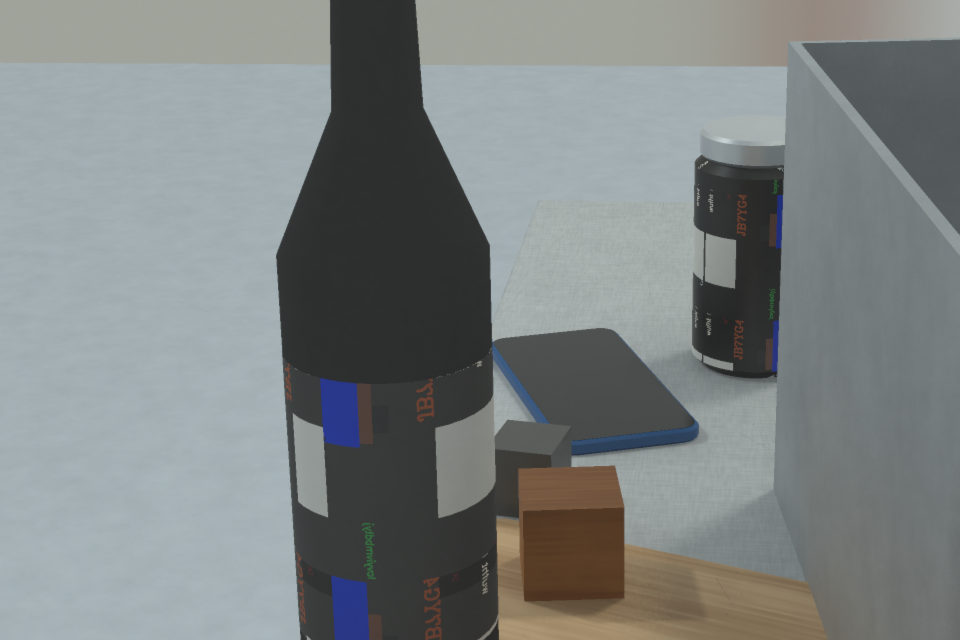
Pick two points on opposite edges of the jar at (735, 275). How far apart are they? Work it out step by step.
Physical size ~ 14.5 cm
Edge pixels: (732, 375), (741, 116)
Apparent size = sqrt((741 - 732)**2 + (375 - 116)**2) = 259 px
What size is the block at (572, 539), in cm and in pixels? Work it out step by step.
Physical size ~ 5.9 cm
Edge pixels: (570, 467), (574, 599)
Apparent size = sqrt((574 - 570)**2 + (599 - 467)**2) = 132 px
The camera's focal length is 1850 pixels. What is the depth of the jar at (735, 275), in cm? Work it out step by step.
Depth = focal length * physical size / apparent size = 1850 * 14.5 / 259 = 103.6 cm
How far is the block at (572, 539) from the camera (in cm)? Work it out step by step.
Depth = focal length * physical size / apparent size = 1850 * 5.9 / 132 = 82.7 cm
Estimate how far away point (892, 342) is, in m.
0.62
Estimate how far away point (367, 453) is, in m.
0.64
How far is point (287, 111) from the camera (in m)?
4.87
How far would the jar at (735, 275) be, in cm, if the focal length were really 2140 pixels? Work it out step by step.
Depth = focal length * physical size / apparent size = 2140 * 14.5 / 259 = 119.8 cm
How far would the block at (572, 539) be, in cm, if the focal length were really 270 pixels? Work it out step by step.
Depth = focal length * physical size / apparent size = 270 * 5.9 / 132 = 12.1 cm
